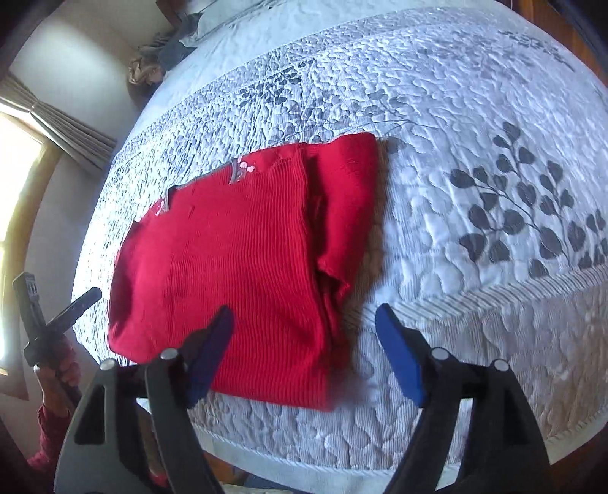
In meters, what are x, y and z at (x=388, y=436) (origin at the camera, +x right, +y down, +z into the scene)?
(0.068, 0.152, 0.135)

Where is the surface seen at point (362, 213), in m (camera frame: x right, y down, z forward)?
(0.048, -0.030, 0.189)

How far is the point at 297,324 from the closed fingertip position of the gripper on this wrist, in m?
0.060

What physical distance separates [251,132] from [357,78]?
0.193 meters

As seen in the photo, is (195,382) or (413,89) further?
(413,89)

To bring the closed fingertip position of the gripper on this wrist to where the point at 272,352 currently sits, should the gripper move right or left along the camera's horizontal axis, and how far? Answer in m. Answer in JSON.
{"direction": "left", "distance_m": 0.028}

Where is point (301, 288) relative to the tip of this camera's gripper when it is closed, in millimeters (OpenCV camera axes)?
(-4, -5, 58)

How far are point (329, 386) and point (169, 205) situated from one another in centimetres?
37.8

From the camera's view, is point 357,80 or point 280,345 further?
point 357,80

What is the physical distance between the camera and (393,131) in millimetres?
211

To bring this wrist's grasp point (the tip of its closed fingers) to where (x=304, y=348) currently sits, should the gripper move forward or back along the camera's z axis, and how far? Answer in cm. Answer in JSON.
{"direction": "forward", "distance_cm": 4.4}

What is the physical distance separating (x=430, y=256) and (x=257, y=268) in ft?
0.496

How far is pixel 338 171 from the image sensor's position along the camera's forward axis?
0.207 m

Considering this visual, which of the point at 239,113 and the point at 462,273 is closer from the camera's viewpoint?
the point at 462,273

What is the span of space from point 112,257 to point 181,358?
54.3cm

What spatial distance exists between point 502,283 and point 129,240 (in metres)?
0.553

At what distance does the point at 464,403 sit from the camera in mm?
116

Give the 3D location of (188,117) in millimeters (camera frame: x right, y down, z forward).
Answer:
(-316, -358, 501)

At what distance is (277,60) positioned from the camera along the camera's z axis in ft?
1.384

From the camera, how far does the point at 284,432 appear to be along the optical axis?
0.171 metres

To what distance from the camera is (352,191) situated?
19.4 cm

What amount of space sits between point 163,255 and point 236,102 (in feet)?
1.162

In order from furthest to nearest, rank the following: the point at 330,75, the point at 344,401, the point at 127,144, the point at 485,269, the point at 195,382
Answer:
the point at 127,144 → the point at 330,75 → the point at 344,401 → the point at 485,269 → the point at 195,382

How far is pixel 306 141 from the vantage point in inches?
10.98

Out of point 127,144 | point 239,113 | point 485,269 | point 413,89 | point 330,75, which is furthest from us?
point 127,144

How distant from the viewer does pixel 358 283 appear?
0.185m

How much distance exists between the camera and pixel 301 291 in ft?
0.613
